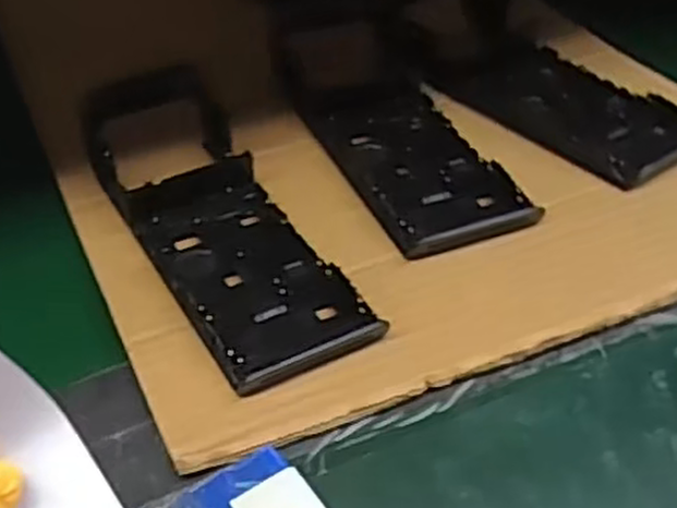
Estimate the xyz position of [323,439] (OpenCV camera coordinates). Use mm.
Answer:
(-7, 81, 357)

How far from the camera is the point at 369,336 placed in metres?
0.382

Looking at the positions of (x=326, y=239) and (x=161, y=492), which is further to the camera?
(x=326, y=239)

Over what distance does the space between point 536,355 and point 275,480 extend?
0.135m

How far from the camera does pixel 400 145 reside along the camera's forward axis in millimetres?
501

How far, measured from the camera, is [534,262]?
0.433 metres

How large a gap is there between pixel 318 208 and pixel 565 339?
145mm

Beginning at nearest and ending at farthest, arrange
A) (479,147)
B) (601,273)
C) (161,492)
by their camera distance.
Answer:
(161,492) < (601,273) < (479,147)

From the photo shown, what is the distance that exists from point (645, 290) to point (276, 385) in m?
0.184

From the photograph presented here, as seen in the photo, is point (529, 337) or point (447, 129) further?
point (447, 129)

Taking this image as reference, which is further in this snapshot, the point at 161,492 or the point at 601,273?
the point at 601,273

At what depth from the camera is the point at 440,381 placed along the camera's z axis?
1.230 feet

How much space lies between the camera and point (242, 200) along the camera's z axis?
0.457 m

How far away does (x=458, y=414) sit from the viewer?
37.0cm

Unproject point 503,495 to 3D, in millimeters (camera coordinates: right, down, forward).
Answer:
(67, 99, 347)

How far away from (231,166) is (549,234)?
0.174 m

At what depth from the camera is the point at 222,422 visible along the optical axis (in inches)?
13.81

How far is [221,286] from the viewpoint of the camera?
1.329 ft

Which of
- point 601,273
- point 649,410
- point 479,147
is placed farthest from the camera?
point 479,147

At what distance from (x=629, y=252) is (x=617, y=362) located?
2.61 inches

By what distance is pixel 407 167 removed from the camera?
484mm

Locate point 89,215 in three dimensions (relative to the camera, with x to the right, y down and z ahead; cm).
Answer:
(-14.1, -2.2, 45.9)

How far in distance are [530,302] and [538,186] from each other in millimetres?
84
